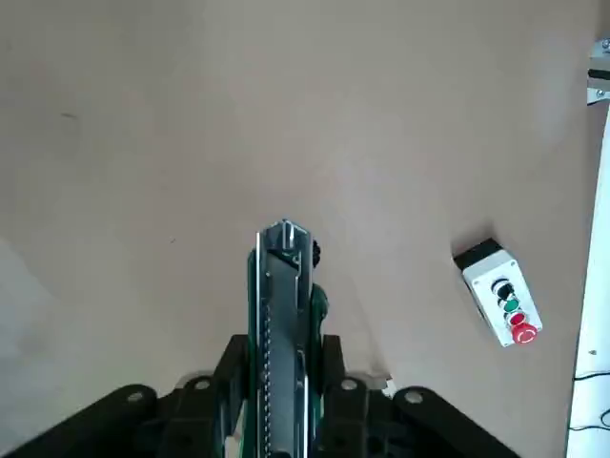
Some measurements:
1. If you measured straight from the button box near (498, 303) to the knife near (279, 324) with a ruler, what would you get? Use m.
0.524 m
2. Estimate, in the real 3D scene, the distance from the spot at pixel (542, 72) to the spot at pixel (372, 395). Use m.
0.525 m
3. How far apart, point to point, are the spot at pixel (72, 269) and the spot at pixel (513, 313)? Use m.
0.673 m
